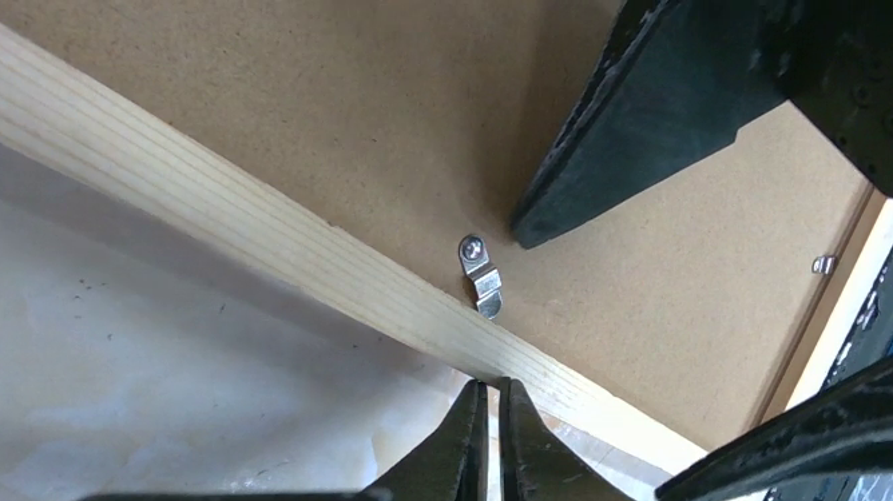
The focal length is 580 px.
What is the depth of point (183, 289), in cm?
11.6
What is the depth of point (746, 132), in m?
0.206
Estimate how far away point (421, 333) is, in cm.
13.0
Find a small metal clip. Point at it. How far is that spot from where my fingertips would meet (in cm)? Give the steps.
Where the fingertips would meet: pixel (493, 396), depth ≈ 14.9 cm
Small metal clip: pixel (481, 273), depth ≈ 14.7 cm
Forward = object depth - fingertip depth = 14.7 - 14.9 = -0.2 cm
Right of the fingertips ≈ -0.3 cm
Down from the fingertips ≈ -3.1 cm
Straight-line distance = √(forward² + right² + down²) = √((-0.2)² + (-0.3)² + (-3.1)²) = 3.1 cm
